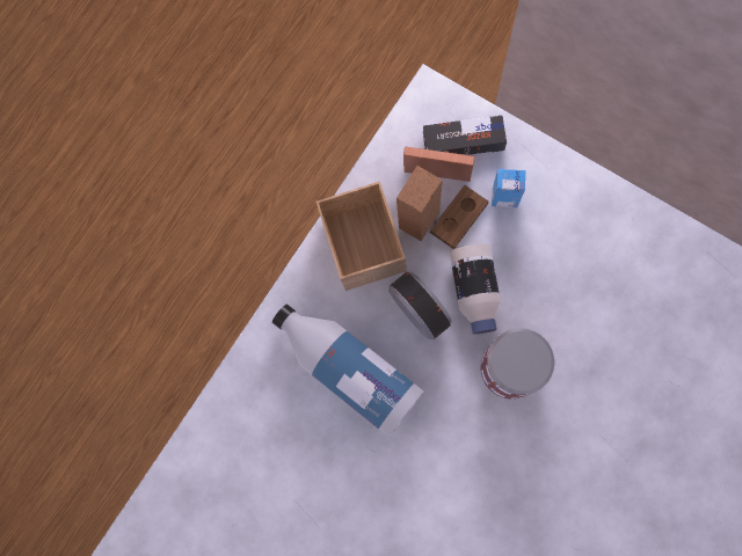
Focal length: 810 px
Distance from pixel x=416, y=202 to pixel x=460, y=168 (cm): 12.5 centimetres
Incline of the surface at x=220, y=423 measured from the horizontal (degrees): 0°
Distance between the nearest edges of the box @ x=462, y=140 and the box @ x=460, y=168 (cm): 0.8 centimetres
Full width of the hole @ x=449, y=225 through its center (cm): 1.9 centimetres
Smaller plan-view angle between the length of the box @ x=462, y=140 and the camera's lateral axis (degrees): 7°
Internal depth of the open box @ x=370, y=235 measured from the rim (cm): 7.4 centimetres
